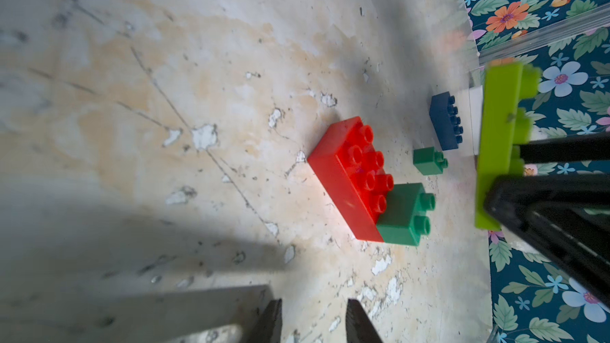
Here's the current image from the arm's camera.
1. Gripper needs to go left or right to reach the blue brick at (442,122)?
right
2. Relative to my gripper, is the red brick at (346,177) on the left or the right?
right
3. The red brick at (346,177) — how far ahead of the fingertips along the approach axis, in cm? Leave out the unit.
3.8
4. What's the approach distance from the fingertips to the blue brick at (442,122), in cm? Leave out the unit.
21.8
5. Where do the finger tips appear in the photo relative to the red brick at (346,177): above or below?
below
